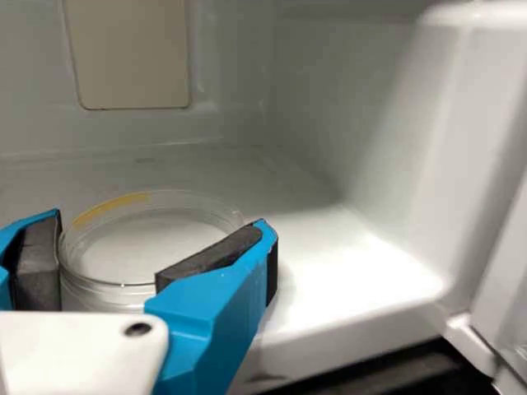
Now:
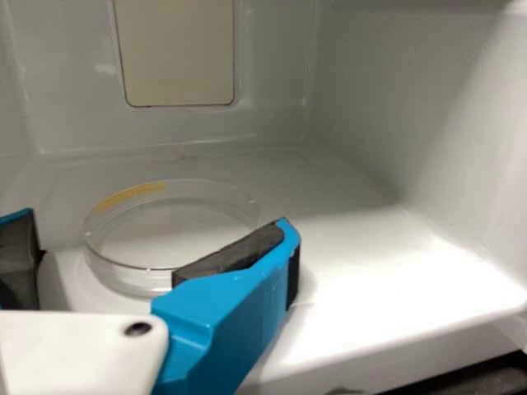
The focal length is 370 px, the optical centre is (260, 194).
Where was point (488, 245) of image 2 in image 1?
[410, 239]
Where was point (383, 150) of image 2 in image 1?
[327, 151]
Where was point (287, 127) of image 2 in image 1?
[244, 129]
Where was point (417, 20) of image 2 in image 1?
[352, 29]
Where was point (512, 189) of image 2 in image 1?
[428, 187]
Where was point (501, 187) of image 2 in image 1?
[419, 185]
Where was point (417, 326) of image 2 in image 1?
[336, 313]
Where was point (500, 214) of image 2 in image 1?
[419, 210]
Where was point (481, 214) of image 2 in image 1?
[404, 210]
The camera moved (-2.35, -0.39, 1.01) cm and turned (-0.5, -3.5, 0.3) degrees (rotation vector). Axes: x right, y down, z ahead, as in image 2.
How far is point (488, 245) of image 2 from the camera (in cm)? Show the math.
Match in image 1: (410, 239)
Lens distortion: small
Without the rotation = (410, 239) rotated by (0.5, 3.5, -0.3) degrees = (437, 236)
Shift in x = 437 - 488 = -51 px
Pixels from centre = 437 - 260 = 177 px
Depth = (focal length × move right - pixels from centre × move ahead) / shift = (370 × (-2.35) - 177 × 1.01) / (-51) = (-869.5 - 178.77) / (-51) = -1048.27 / (-51) = 20.6 cm
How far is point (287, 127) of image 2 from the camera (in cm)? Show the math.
Match in image 1: (244, 129)
Lens distortion: small
Without the rotation = (244, 129) rotated by (0.5, 3.5, -0.3) degrees = (266, 126)
Shift in x = 266 - 287 = -21 px
Pixels from centre = 266 - 260 = 6 px
Depth = (focal length × move right - pixels from centre × move ahead) / shift = (370 × (-2.35) - 6 × 1.01) / (-21) = (-869.5 - 6.06) / (-21) = -875.56 / (-21) = 41.7 cm
